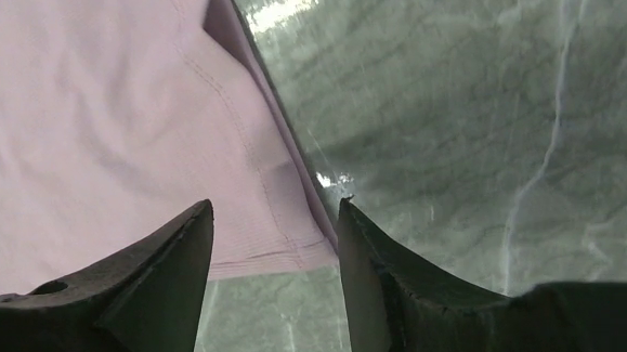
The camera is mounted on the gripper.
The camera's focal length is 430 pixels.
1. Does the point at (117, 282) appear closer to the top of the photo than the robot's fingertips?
Nope.
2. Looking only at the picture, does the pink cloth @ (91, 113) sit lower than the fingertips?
Nope.
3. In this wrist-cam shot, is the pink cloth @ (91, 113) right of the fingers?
nope
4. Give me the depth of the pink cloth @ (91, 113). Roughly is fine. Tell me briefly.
I'd estimate 0.20 m.
